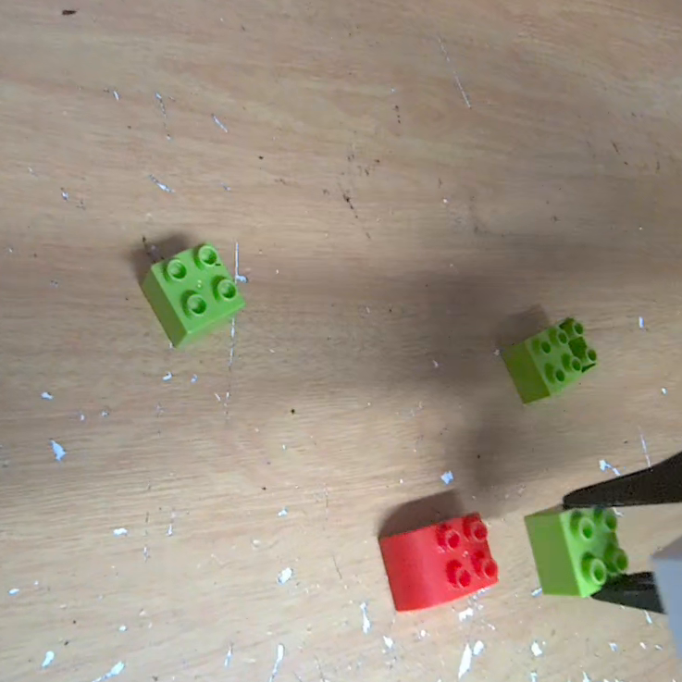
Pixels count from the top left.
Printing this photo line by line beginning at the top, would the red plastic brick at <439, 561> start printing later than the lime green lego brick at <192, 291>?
Yes
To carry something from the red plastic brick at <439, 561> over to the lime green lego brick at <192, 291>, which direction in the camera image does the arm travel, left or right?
Left
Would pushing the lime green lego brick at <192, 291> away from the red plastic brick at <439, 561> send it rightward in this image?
No
